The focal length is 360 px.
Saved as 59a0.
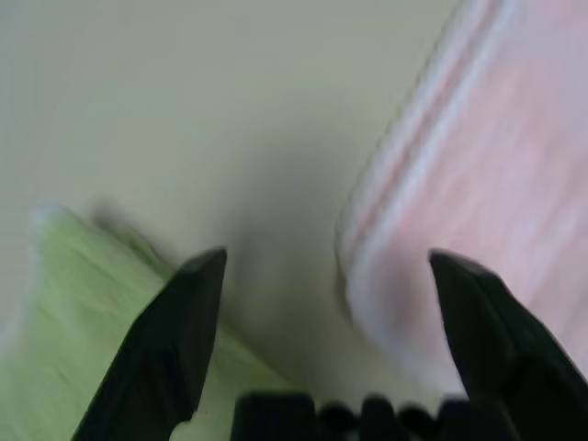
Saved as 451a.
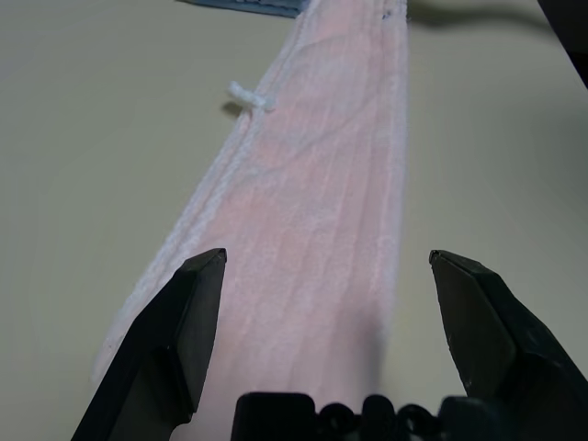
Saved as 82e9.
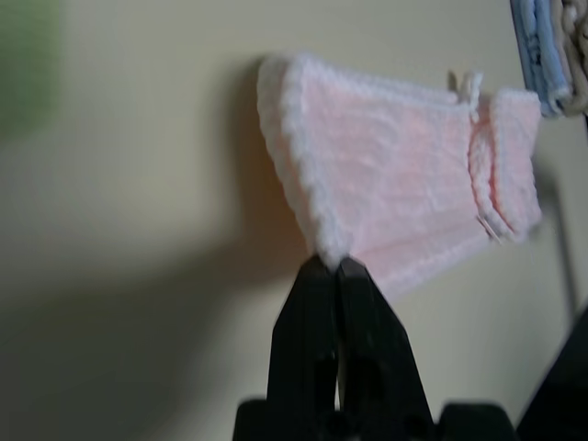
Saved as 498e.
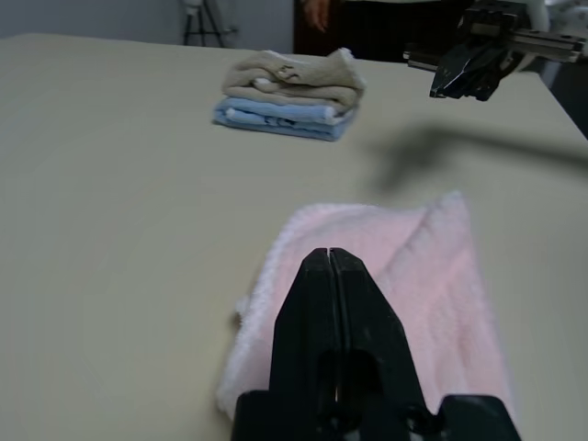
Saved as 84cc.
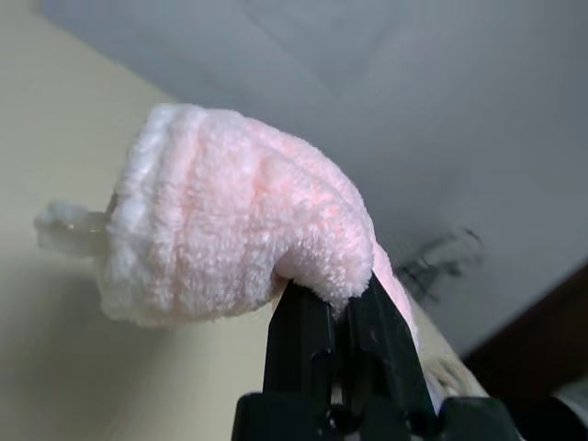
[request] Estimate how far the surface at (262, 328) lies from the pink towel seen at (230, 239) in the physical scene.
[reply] 37.1 cm
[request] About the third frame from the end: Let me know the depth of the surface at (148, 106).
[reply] 14.2 cm
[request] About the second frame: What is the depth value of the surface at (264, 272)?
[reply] 19.9 cm
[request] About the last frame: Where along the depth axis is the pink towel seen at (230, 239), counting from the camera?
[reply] 8.7 cm
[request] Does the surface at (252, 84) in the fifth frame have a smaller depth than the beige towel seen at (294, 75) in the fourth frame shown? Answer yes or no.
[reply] no
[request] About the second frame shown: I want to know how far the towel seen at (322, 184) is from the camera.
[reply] 23.5 cm
